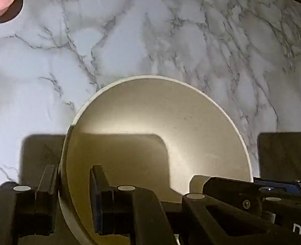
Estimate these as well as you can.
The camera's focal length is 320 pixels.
What distance separates the cream bowl near (157, 136) from the camera?
219 millimetres
Let me check the distance from the spot at pixel (161, 21) to the cream bowl near (157, 136).
133 millimetres
What's nearer the camera in this picture, the spot at pixel (54, 183) or the spot at pixel (75, 65)?
The spot at pixel (54, 183)
Can you tell me whether the spot at pixel (53, 10) or the spot at pixel (161, 21) is closer to the camera?
The spot at pixel (53, 10)
Can you tell me whether the spot at pixel (28, 30) or the spot at pixel (222, 149) is closer to the camera?
The spot at pixel (222, 149)
